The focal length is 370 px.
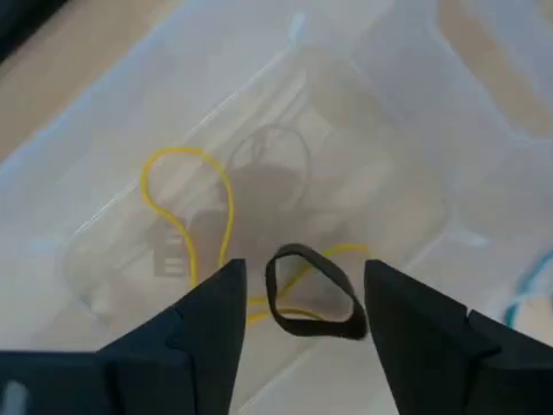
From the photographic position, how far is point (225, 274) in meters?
0.091

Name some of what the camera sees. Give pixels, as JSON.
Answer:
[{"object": "yellow band", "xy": [190, 208]}, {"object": "black rubber band", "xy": [315, 293]}]

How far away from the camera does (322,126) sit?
17.7 centimetres

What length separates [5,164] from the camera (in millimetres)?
164

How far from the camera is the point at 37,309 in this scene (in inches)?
6.66

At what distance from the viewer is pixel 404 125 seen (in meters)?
0.181

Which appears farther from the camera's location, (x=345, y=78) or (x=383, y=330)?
(x=345, y=78)

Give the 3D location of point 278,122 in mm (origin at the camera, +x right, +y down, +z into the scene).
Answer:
(0, -39, 175)

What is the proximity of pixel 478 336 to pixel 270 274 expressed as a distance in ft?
0.388

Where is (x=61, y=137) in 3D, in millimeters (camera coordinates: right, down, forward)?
(-98, -32, 165)

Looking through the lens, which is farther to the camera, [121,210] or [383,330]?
[121,210]

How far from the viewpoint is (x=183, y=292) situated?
0.575 feet

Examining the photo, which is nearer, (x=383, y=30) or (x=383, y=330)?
(x=383, y=330)

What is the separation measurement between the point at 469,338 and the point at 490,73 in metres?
0.165

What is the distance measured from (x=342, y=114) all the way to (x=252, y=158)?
47 millimetres

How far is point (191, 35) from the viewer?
16.8cm

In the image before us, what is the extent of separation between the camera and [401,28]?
179mm

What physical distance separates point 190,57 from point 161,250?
0.296 ft
